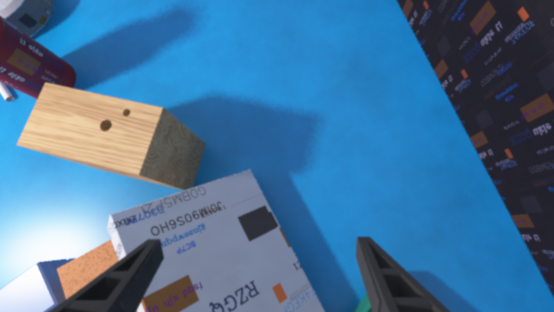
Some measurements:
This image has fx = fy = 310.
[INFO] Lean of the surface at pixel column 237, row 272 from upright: 52°
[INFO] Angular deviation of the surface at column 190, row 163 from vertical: 0°
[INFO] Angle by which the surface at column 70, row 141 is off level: 0°
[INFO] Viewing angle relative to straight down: 15°
